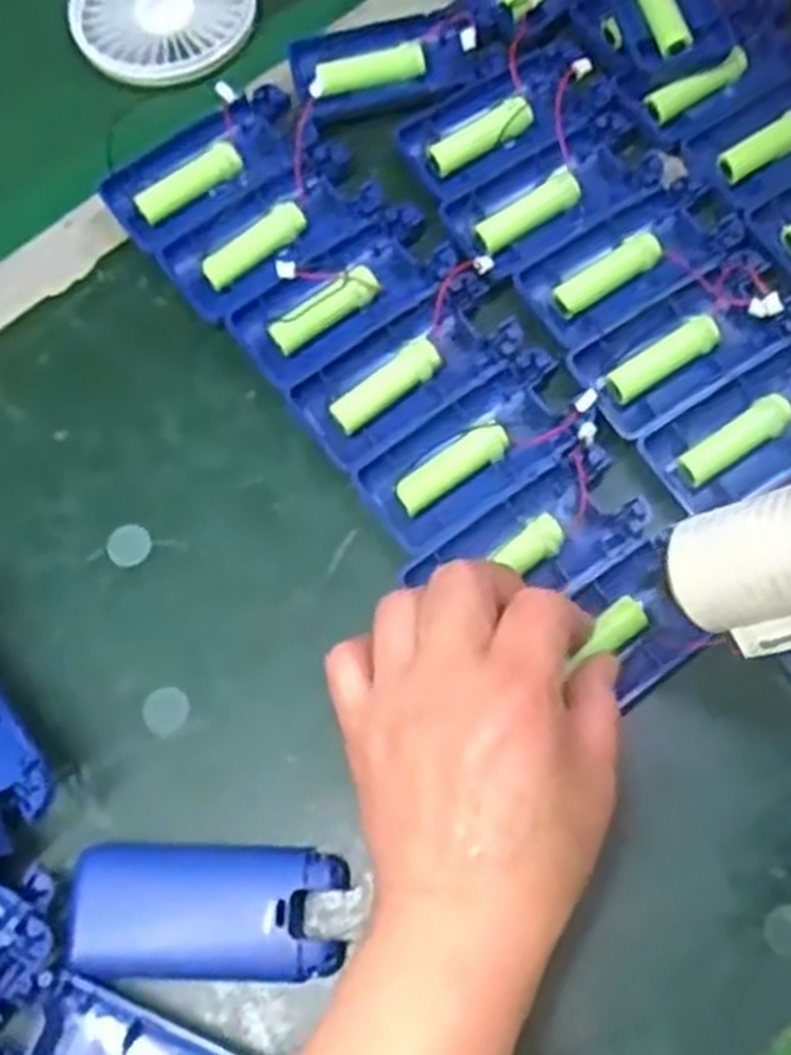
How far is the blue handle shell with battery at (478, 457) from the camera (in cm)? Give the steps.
Edge pixels: (382, 521), (547, 406)
Physical size ≈ 8.0 cm
Size in pixels = √((547 - 382)² + (521 - 406)²) = 201 px
Focal length ≈ 1060 px
Depth = focal length · physical size / size in pixels = 1060 · 8.0 / 201 = 42.2 cm
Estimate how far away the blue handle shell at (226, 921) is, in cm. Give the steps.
Edge pixels: (70, 882), (349, 888)
Physical size ≈ 9.7 cm
Size in pixels = √((349 - 70)² + (888 - 882)²) = 279 px
Depth = focal length · physical size / size in pixels = 1060 · 9.7 / 279 = 36.9 cm
